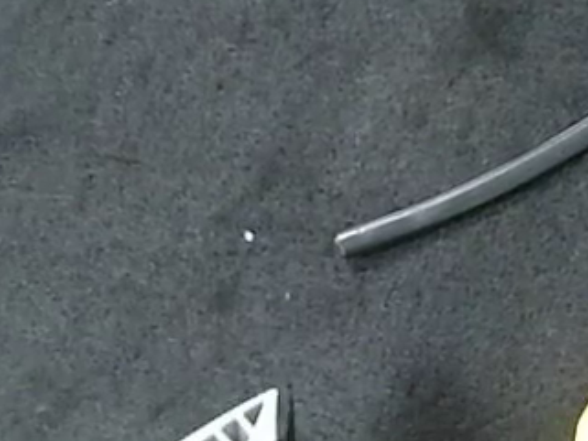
d_depth(pixel (127, 152), pixel (546, 229)) (mm) ... 26
pixel (255, 4) camera distance (mm) ... 177
distance camera to pixel (68, 86) (mm) ... 183
